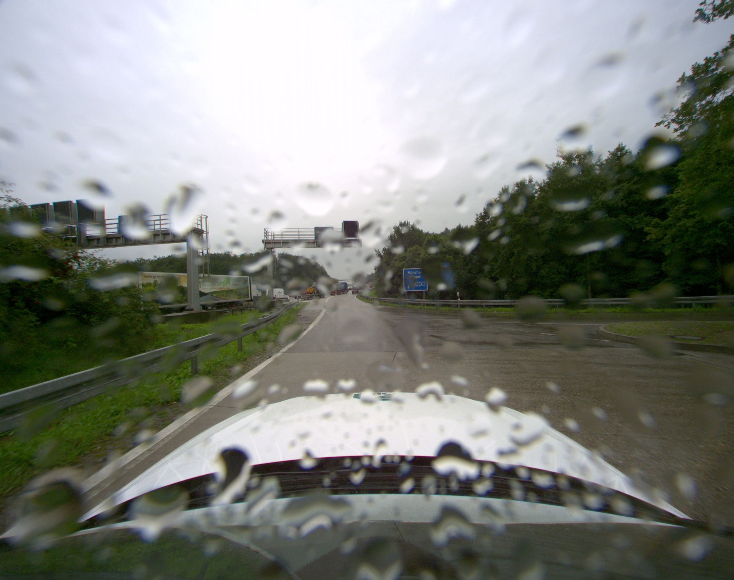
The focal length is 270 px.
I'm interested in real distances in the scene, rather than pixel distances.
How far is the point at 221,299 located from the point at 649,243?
40069 millimetres

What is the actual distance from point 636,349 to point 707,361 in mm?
1134

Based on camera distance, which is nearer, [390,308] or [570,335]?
[570,335]

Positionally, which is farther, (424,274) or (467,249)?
(467,249)

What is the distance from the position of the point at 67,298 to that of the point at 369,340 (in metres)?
7.44

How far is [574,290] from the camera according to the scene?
27279 mm

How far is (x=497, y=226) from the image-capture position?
1209 inches

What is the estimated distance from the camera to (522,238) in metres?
28.0

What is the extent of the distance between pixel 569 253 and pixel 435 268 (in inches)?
503

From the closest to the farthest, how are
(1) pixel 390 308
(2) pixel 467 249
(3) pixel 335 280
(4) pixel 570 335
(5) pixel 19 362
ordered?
(5) pixel 19 362, (4) pixel 570 335, (1) pixel 390 308, (2) pixel 467 249, (3) pixel 335 280

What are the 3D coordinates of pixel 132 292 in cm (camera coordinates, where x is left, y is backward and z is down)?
(586, -674, 11)

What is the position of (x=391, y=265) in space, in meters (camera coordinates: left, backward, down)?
(-2.96, -42.88, -3.57)

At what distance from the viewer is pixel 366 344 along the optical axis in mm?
7739

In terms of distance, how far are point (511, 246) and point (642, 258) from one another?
10.3 metres

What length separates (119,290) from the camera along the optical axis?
6312 mm

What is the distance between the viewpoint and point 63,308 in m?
6.07

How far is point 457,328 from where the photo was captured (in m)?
10.4

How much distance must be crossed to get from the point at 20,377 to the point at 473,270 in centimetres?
4093

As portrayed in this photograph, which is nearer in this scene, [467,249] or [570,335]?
[570,335]

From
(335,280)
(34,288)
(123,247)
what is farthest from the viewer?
(335,280)

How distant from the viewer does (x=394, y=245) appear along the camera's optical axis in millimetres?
45256

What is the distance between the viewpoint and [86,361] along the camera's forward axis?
5.44 m

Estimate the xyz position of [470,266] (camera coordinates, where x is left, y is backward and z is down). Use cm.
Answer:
(-1540, -4306, -341)
